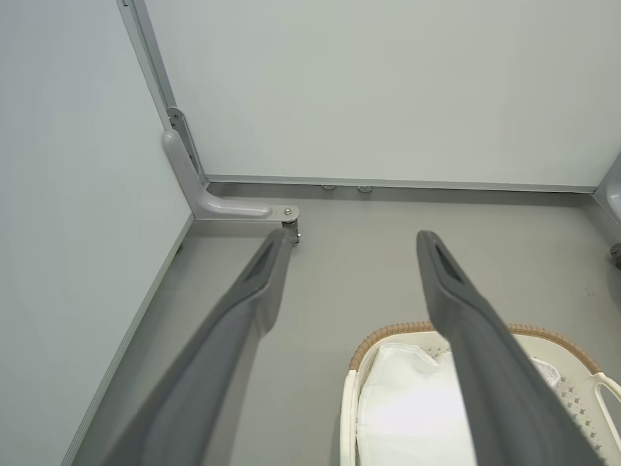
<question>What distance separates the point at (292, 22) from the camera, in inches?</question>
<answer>20.0 in.</answer>
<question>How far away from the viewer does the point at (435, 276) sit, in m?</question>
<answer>0.083 m.</answer>
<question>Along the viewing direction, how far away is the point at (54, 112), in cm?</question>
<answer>33.9 cm.</answer>
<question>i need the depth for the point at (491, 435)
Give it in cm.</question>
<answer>5.4 cm.</answer>
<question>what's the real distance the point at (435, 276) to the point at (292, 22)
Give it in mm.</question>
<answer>558 mm.</answer>
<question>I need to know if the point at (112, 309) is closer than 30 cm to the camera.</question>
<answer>No.</answer>
